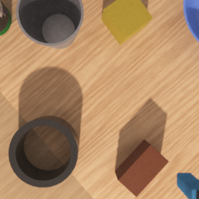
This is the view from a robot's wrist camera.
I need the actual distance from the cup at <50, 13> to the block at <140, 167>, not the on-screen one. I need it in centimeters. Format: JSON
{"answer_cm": 26.3}
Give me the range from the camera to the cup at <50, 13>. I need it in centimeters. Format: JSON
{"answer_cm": 39.3}
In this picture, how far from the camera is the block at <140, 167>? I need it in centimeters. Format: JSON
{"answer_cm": 37.5}
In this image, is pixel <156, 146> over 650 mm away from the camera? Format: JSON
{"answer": false}
